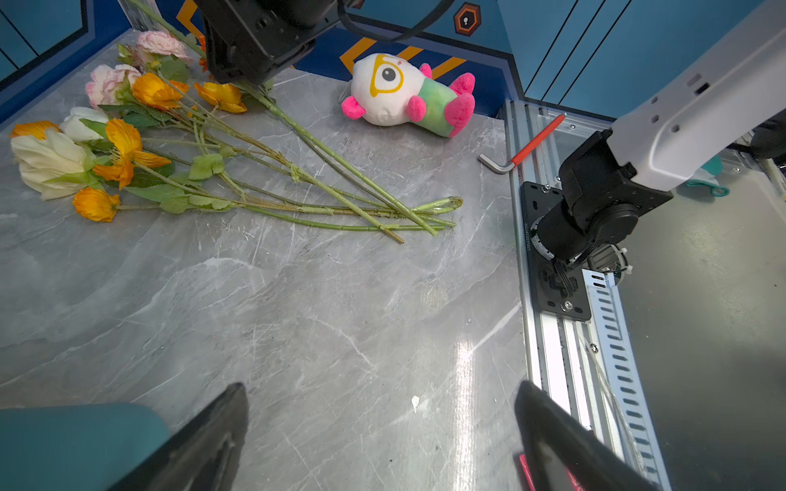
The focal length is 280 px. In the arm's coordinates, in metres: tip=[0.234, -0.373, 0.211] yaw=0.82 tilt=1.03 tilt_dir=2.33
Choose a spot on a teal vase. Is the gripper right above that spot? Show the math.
Teal vase: at (76, 442)
Going straight down, the gripper lands at: (356, 417)
Error right in the picture ≈ -0.160 m
Error up in the picture ≈ -0.014 m
Picture right, in the arm's axes = (cos(yaw), sin(yaw)) = (cos(0.82), sin(0.82)) = (0.682, 0.731)
Picture up, in the arm's axes = (-sin(yaw), cos(yaw)) = (-0.731, 0.682)
Move = error right × picture right + error up × picture up = -0.160 × (0.682, 0.731) + (-0.014) × (-0.731, 0.682) = (-0.099, -0.127) m
Goal = tip + move = (0.234, -0.373) + (-0.099, -0.127) = (0.135, -0.500) m
Length of the move = √((-0.099)² + (-0.127)²) = 0.161 m
Lined up (within 0.02 m)? 0.161 ≥ 0.02, so no
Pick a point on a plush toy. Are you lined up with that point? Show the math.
Plush toy: at (408, 95)
Going straight down, the gripper lands at: (356, 417)
Error right in the picture ≈ 0.056 m
Error up in the picture ≈ 0.381 m
Picture right, in the arm's axes = (cos(yaw), sin(yaw)) = (cos(0.82), sin(0.82)) = (0.682, 0.731)
Picture up, in the arm's axes = (-sin(yaw), cos(yaw)) = (-0.731, 0.682)
Move = error right × picture right + error up × picture up = 0.056 × (0.682, 0.731) + 0.381 × (-0.731, 0.682) = (-0.240, 0.301) m
Goal = tip + move = (0.234, -0.373) + (-0.240, 0.301) = (-0.006, -0.072) m
Length of the move = √((-0.240)² + 0.301²) = 0.385 m
Lined up (within 0.02 m)? 0.385 ≥ 0.02, so no
